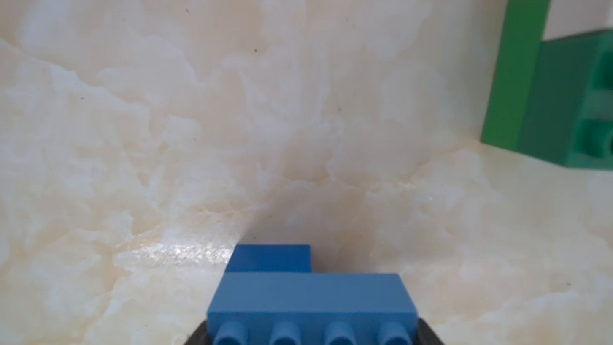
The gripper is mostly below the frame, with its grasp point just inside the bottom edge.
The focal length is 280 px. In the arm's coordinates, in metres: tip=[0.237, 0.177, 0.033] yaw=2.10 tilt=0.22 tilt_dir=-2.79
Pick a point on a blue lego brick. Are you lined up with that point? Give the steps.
Blue lego brick: pixel (254, 257)
Where the gripper would land: (313, 342)
Offset right in the picture ≈ -0.022 m
Offset up in the picture ≈ 0.018 m
Picture right, in the arm's axes = (cos(yaw), sin(yaw)) = (cos(2.10), sin(2.10)) = (-0.505, 0.863)
Picture up, in the arm's axes = (-sin(yaw), cos(yaw)) = (-0.863, -0.505)
Move = offset right × picture right + offset up × picture up = -0.022 × (-0.505, 0.863) + 0.018 × (-0.863, -0.505) = (-0.004, -0.028) m
Goal = tip + move = (0.237, 0.177) + (-0.004, -0.028) = (0.233, 0.149) m
Distance to move = √((-0.004)² + (-0.028)²) = 0.028 m
Lined up (within 0.02 m)? 0.028 ≥ 0.02, so no
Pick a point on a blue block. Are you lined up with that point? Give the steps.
Blue block: pixel (313, 338)
Where the gripper would land: (313, 342)
Offset right in the picture ≈ 0.000 m
Offset up in the picture ≈ 0.012 m
Picture right, in the arm's axes = (cos(yaw), sin(yaw)) = (cos(2.10), sin(2.10)) = (-0.505, 0.863)
Picture up, in the arm's axes = (-sin(yaw), cos(yaw)) = (-0.863, -0.505)
Move = offset right × picture right + offset up × picture up = 0.000 × (-0.505, 0.863) + 0.012 × (-0.863, -0.505) = (-0.010, -0.006) m
Goal = tip + move = (0.237, 0.177) + (-0.010, -0.006) = (0.227, 0.171) m
Distance to move = √((-0.010)² + (-0.006)²) = 0.012 m
Lined up (within 0.02 m)? 0.012 < 0.02, so yes
